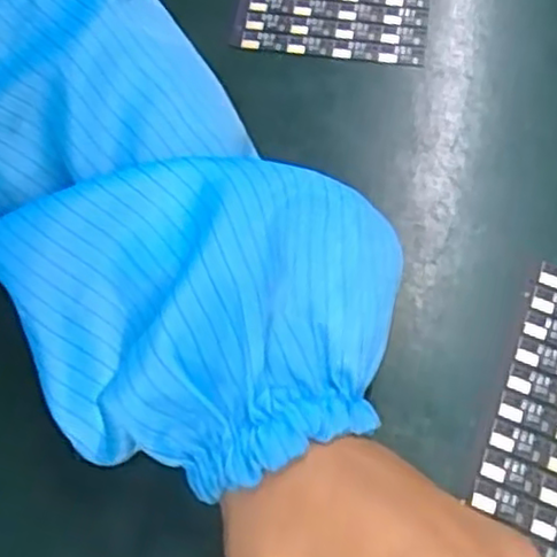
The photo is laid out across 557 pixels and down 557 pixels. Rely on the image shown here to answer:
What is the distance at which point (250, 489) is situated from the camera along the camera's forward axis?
0.212 metres

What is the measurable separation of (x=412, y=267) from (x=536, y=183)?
0.060 meters

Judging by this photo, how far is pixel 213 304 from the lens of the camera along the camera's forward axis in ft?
0.703

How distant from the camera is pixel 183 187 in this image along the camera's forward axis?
22.3 cm

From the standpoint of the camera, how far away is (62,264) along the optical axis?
234mm

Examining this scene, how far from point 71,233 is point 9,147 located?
0.046 metres

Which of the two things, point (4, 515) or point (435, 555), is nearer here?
point (435, 555)

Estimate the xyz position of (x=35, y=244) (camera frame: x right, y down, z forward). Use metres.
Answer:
(-0.072, -0.012, 0.234)

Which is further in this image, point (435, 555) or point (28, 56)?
point (28, 56)

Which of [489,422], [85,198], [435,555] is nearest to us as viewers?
[435,555]

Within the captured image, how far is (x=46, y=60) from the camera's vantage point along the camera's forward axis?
24.0 cm

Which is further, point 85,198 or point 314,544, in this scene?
point 85,198

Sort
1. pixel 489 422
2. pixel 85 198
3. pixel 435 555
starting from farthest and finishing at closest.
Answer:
pixel 489 422 > pixel 85 198 > pixel 435 555

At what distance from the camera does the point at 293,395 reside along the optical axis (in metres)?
0.220

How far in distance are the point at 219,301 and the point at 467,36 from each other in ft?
0.577

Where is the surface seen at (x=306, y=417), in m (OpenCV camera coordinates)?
(0.008, 0.037, 0.218)

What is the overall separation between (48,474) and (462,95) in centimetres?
21.0

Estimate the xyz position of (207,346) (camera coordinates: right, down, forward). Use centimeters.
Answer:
(-1.9, 1.7, 21.3)

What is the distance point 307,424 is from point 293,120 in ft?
0.445

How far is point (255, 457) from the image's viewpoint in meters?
0.212

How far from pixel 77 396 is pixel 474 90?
0.631ft

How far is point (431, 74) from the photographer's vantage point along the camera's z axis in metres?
0.308

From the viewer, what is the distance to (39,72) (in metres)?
0.241
